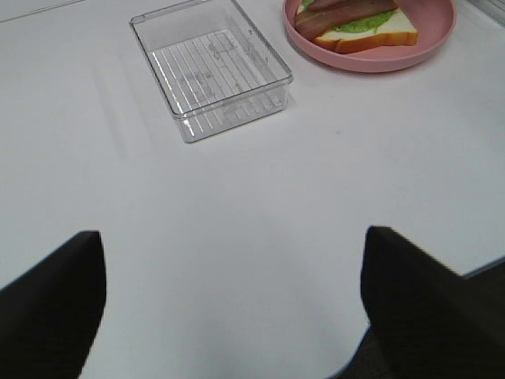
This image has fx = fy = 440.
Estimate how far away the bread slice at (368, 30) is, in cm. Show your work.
Real size ≈ 12.0 cm
Edges: (313, 38), (413, 25)
Apparent size = √((413 − 313)² + (38 − 25)²) = 101 px
Distance = focal length × real size / apparent size = 440 × 12.0 / 101 = 52.3 cm
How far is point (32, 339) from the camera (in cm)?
8.0
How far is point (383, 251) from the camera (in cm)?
10.6
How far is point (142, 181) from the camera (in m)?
0.446
